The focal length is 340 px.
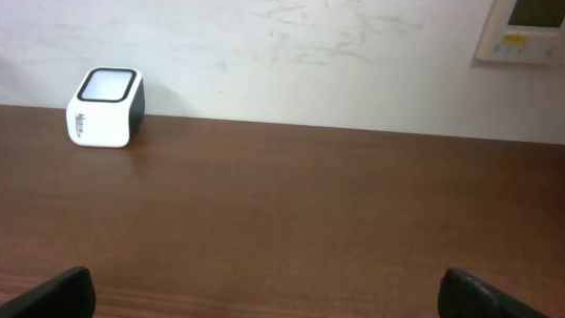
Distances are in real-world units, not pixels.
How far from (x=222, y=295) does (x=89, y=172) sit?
10.55 inches

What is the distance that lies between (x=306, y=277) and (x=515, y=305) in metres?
0.26

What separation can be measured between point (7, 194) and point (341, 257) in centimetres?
38.7

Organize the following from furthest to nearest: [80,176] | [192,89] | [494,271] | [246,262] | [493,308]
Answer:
[192,89] → [80,176] → [494,271] → [246,262] → [493,308]

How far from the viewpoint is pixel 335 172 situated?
19.35 inches

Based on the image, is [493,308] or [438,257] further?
[438,257]

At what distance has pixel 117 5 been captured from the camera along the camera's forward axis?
1.743 ft

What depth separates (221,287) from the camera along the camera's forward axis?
11.65 inches

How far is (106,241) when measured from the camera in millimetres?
329

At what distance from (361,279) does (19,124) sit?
58.1cm

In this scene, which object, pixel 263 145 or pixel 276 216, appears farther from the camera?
pixel 263 145

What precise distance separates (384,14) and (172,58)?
354mm

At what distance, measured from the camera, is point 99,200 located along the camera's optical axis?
0.38m

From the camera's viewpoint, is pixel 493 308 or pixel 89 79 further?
pixel 89 79

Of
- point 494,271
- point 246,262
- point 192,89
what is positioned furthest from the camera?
point 192,89

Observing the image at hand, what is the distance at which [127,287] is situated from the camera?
28.5 centimetres

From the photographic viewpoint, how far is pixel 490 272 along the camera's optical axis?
1.143 feet

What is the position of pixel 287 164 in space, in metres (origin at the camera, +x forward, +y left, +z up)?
(0.500, -0.006, -0.008)

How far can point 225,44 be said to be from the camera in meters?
0.56

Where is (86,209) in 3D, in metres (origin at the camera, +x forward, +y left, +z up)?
(0.369, 0.221, -0.057)

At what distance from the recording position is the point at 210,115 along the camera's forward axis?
624mm

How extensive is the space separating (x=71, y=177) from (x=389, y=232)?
394mm

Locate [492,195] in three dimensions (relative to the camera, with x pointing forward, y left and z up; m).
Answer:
(0.477, -0.283, -0.050)
